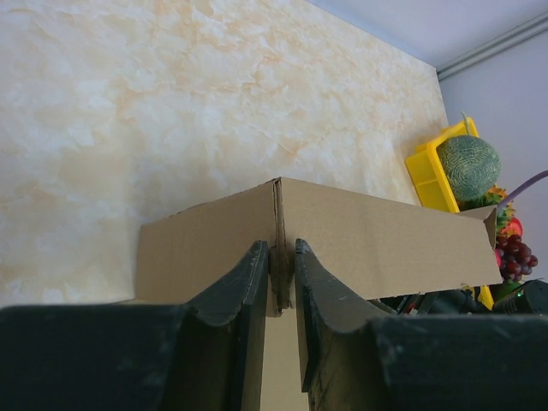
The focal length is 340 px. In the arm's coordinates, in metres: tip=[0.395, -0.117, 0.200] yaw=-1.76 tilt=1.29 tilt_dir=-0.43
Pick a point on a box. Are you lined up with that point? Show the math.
Box: pixel (385, 247)
Where the gripper would land if lowered straight down: (280, 249)
Offset right in the image ~ 0.074 m
Offset up in the image ~ 0.010 m
Image right, in the arm's axes = (cos(yaw), sin(yaw)) = (cos(-1.76), sin(-1.76)) = (-0.188, -0.982)
Image up, in the arm's axes = (-sin(yaw), cos(yaw)) = (0.982, -0.188)
Move = offset right * image right + offset up * image up = 0.074 * (-0.188, -0.982) + 0.010 * (0.982, -0.188) = (-0.004, -0.075) m
New position = tip + move = (0.395, -0.117) + (-0.004, -0.075) = (0.391, -0.192) m
Length of the move = sqrt((-0.004)**2 + (-0.075)**2) = 0.075 m
Lined up (within 0.02 m)? 0.075 >= 0.02, so no
